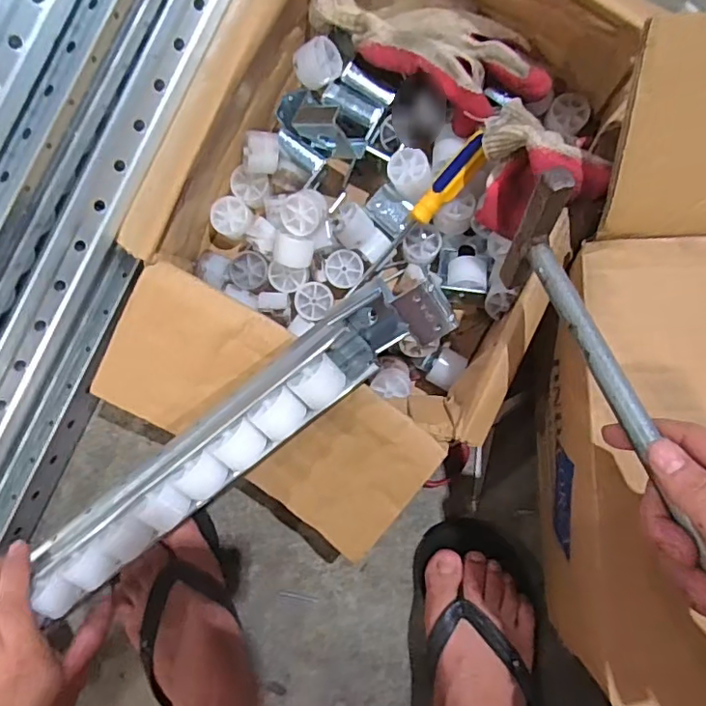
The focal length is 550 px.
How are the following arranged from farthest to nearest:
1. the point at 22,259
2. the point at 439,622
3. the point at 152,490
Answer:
the point at 439,622 → the point at 22,259 → the point at 152,490

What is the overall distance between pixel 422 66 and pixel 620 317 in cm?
24.8

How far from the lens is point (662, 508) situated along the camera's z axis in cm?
29.4

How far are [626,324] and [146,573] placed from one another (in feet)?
1.426

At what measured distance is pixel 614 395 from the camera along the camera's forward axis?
1.023 ft

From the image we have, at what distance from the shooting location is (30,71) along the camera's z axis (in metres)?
0.399

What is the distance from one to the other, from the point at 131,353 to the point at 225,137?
0.624 feet

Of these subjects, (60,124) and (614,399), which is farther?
(60,124)

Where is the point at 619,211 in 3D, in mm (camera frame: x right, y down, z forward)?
(177, -95, 363)

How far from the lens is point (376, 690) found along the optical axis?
51.9 cm

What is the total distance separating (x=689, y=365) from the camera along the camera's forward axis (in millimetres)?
370

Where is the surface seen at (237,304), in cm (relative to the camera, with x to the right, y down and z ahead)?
(-8.7, -3.6, 41.1)

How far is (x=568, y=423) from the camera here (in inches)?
15.84

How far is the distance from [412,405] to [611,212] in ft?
0.653

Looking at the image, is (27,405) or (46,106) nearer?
(46,106)

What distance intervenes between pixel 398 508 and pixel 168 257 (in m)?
0.261

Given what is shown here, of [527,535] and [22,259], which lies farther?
[527,535]

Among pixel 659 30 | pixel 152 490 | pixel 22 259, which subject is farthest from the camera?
pixel 22 259

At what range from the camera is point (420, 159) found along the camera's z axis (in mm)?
460

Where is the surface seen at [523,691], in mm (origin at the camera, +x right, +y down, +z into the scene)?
(146, 289, 477)

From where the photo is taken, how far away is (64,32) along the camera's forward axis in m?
0.404

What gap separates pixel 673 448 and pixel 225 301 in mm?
303

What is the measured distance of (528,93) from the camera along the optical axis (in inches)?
17.58
